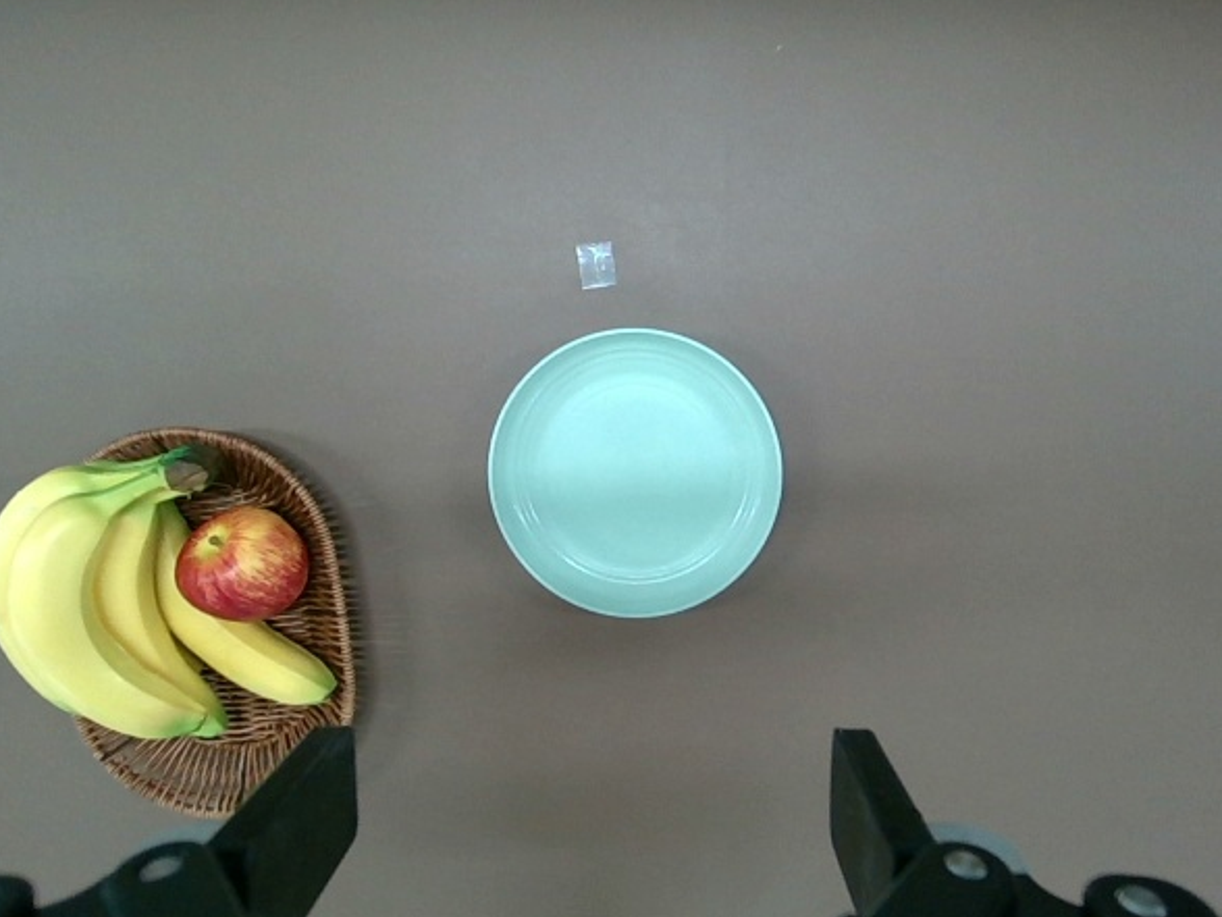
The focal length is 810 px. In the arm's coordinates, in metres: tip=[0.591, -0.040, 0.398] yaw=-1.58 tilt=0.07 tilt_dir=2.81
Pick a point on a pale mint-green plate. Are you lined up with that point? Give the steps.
Pale mint-green plate: at (632, 458)
Spot straight below the gripper: (644, 443)
Error right in the picture ≈ -0.008 m
Error up in the picture ≈ -0.010 m
Picture right, in the arm's axes = (cos(yaw), sin(yaw)) = (cos(-1.58), sin(-1.58)) = (-0.009, -1.000)
Picture up, in the arm's axes = (-sin(yaw), cos(yaw)) = (1.000, -0.009)
Move = error right · picture right + error up · picture up = -0.008 · (-0.009, -1.000) + (-0.010) · (1.000, -0.009) = (-0.010, 0.008) m
Goal = tip + move = (0.591, -0.040) + (-0.010, 0.008) = (0.581, -0.032) m
Length of the move = √((-0.010)² + 0.008²) = 0.013 m
Lined up (within 0.02 m)? 0.013 < 0.02, so yes
